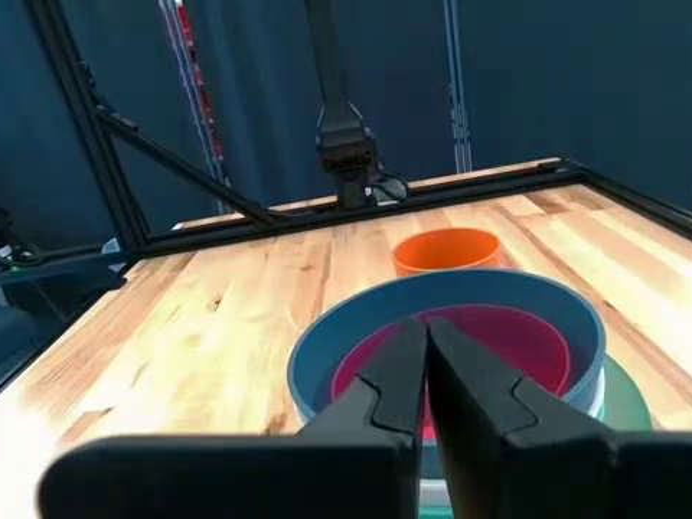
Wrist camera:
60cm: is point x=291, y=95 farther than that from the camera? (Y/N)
Y
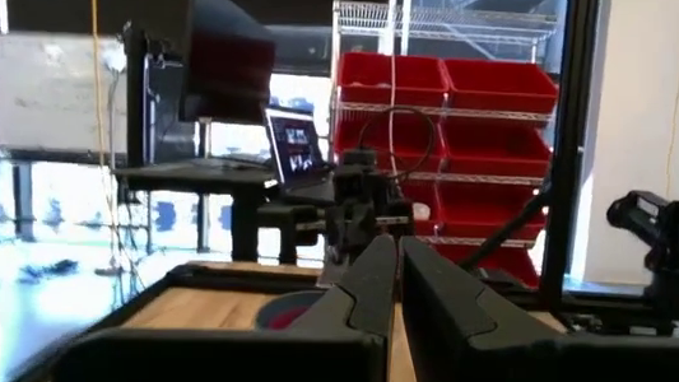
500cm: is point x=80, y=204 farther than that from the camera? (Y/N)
N
